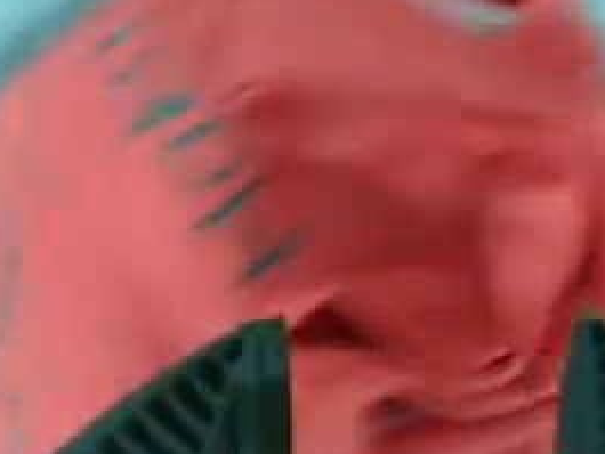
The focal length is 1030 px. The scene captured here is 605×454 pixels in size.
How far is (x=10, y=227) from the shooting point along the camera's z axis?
8.41 inches

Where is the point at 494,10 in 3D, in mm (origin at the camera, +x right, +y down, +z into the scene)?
(35, -40, 186)

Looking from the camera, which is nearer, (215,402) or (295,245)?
(215,402)

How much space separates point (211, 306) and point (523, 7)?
3.28 inches

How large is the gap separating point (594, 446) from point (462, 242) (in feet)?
0.313

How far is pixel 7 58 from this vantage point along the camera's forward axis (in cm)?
21.4

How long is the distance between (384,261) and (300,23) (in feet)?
0.162

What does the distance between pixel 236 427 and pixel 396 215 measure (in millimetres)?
86

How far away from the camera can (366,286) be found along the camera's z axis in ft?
0.654

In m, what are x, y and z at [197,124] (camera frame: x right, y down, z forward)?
(-0.020, -0.020, 0.198)

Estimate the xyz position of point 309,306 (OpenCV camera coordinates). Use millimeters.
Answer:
(1, 15, 199)

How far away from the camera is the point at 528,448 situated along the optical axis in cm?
20.8

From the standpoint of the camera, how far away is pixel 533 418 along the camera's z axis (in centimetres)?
20.4

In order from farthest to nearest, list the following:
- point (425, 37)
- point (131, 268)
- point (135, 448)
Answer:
point (131, 268), point (425, 37), point (135, 448)

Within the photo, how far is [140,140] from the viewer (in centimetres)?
20.3

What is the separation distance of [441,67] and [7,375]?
11.1 centimetres

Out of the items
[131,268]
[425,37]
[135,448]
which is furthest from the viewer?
[131,268]

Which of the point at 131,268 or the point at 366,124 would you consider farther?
the point at 131,268

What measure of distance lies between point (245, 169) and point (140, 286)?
3.4cm

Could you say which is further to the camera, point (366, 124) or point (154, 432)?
point (366, 124)

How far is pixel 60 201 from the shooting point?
210 millimetres

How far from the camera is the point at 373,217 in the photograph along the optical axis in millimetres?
197

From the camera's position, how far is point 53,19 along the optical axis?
211mm
